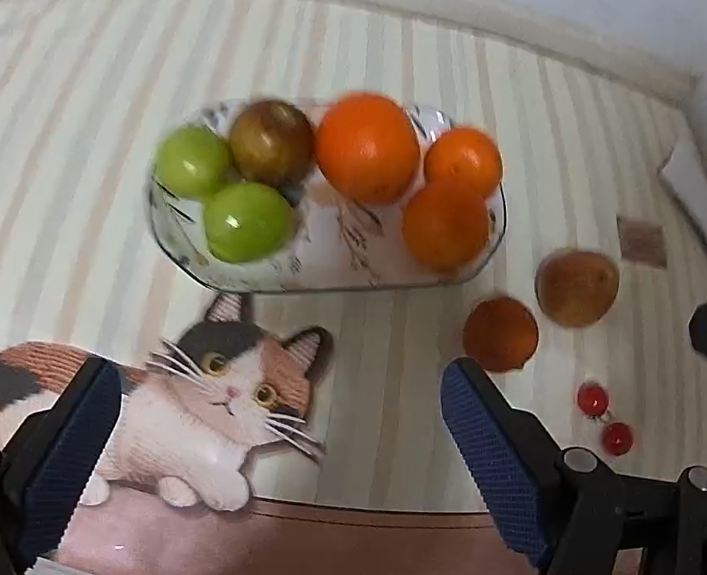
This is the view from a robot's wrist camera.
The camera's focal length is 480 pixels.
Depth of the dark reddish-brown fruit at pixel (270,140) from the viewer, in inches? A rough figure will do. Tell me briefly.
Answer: 12 inches, roughly.
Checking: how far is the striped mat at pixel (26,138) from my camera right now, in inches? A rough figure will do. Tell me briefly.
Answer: 13 inches.
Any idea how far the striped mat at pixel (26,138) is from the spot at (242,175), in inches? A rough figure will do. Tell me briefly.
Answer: Best guess: 8 inches.
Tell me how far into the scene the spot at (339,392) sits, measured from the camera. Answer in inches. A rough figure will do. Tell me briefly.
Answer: Maybe 13 inches.
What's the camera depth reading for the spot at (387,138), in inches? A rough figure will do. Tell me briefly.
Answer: 12 inches.
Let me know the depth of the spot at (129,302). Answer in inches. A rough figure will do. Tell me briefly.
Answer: I'd estimate 13 inches.
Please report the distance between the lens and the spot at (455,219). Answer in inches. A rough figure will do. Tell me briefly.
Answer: Around 13 inches.
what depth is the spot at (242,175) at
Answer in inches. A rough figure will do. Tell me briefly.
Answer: Roughly 13 inches.
